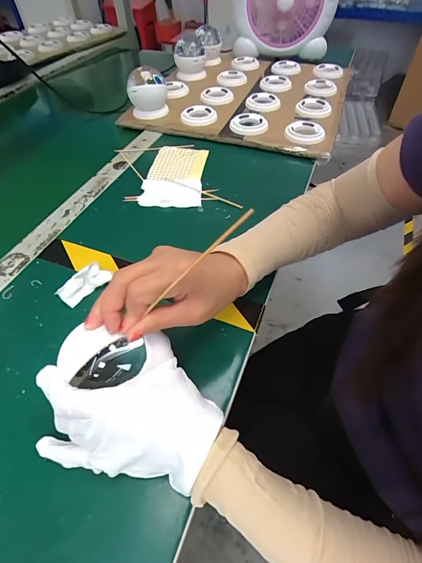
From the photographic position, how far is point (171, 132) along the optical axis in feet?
2.062

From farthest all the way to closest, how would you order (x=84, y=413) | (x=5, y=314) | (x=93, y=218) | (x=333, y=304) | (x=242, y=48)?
(x=333, y=304) > (x=242, y=48) > (x=93, y=218) > (x=5, y=314) > (x=84, y=413)

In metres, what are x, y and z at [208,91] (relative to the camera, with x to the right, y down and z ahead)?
(-0.005, -0.435, 0.714)

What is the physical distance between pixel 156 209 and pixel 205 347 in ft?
0.788

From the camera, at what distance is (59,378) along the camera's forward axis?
248 mm

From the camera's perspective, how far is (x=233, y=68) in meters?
0.821

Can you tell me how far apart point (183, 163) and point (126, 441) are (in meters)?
0.458

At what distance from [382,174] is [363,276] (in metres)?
1.029

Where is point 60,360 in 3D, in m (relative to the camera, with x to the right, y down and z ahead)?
(-0.120, 0.063, 0.259)

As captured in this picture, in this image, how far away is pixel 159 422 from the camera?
0.789ft

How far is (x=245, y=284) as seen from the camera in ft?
0.949

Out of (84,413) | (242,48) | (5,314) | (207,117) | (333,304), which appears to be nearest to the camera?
(84,413)

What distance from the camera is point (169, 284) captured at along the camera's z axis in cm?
23.4

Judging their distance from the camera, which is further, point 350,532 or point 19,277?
point 19,277

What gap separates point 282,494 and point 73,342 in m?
0.196

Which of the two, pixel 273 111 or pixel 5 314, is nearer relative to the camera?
pixel 5 314

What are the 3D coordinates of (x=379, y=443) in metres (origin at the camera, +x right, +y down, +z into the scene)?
(0.188, 0.180, 0.364)

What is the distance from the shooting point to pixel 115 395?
24.2cm

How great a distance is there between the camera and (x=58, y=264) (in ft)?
1.365

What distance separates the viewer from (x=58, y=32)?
115.9 cm

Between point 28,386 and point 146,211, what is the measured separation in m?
0.278

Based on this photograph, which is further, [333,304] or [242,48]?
[333,304]

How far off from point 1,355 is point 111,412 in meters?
0.175
